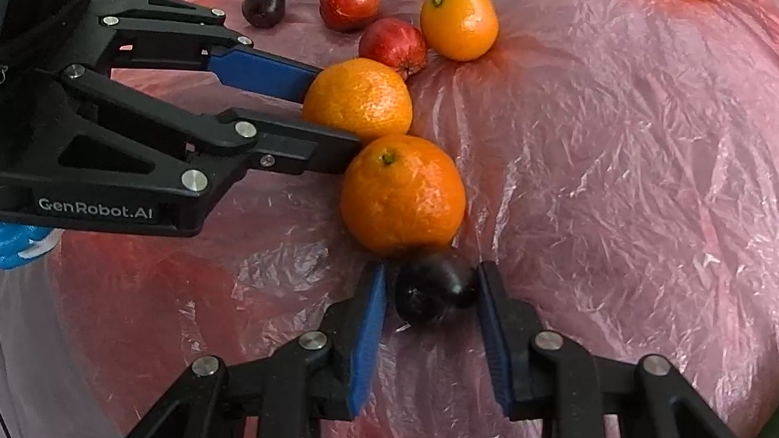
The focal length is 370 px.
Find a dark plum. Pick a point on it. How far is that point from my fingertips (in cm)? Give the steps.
Where the fingertips would meet: pixel (432, 277), depth ≈ 12.9 cm
Dark plum: pixel (434, 289), depth ≈ 10.1 cm
Ahead = object depth − fingertip depth = 10.1 − 12.9 = -2.8 cm
Right of the fingertips ≈ 0.0 cm
Down from the fingertips ≈ -0.4 cm
Straight-line distance = √(ahead² + right² + down²) = √((-2.8)² + 0.0² + (-0.4)²) = 2.8 cm
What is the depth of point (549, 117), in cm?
13.3
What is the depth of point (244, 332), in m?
0.100
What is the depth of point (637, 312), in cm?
9.6
